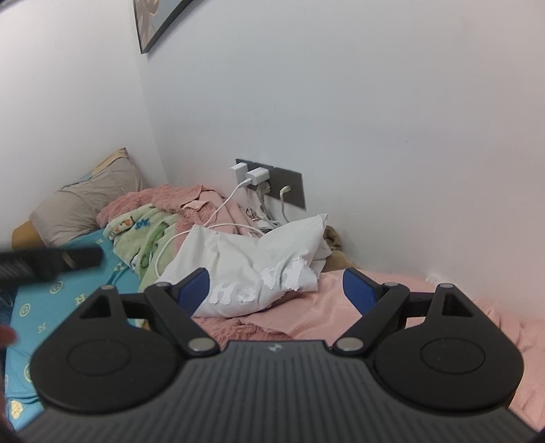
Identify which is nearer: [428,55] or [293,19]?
[428,55]

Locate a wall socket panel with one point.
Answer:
(290,190)

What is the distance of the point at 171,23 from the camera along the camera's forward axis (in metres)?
0.663

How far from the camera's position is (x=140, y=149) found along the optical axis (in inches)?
52.20

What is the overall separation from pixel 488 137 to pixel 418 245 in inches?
8.57

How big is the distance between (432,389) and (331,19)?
0.444 meters

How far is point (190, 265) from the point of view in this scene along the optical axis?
0.392 m

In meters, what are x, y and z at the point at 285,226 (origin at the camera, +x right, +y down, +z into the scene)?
(0.016, 0.025, 0.455)

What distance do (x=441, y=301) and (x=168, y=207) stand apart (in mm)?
735

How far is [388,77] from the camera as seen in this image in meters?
0.300

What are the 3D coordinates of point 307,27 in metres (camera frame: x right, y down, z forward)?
(0.052, -0.317, 0.349)

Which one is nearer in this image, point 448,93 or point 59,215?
point 448,93

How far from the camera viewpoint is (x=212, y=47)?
1.855 feet

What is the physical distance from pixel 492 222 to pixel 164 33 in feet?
3.700

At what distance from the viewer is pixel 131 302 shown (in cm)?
7.9

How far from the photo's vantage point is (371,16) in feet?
0.867

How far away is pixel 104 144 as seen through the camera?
116.8 centimetres

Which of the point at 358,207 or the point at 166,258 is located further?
the point at 166,258
